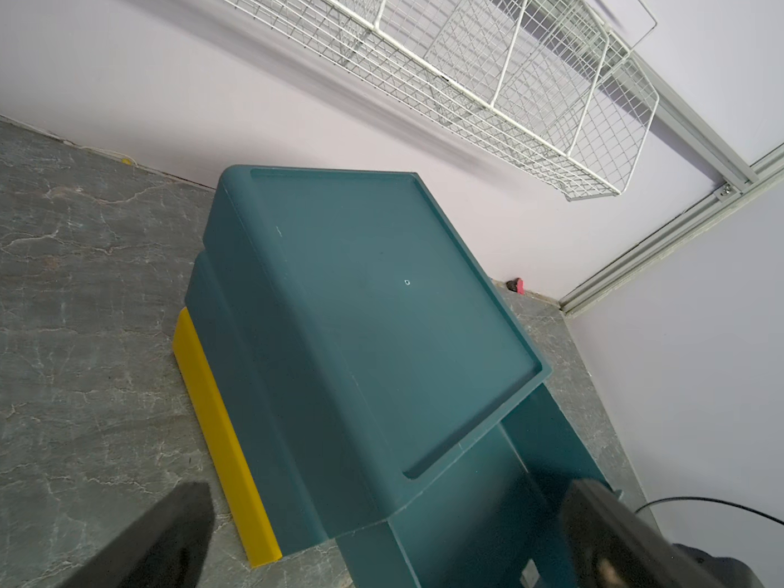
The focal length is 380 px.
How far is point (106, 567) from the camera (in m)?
0.069
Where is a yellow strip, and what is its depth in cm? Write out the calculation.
Pixel: (233, 470)
Endpoints: (177, 324), (267, 563)
Size in pixels = √((267 - 177)² + (563 - 324)²) = 255 px
Real size ≈ 19.6 cm
Depth = focal length × real size / size in pixels = 380 × 19.6 / 255 = 29.2 cm
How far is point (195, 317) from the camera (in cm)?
29.1
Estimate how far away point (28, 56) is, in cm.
38.1
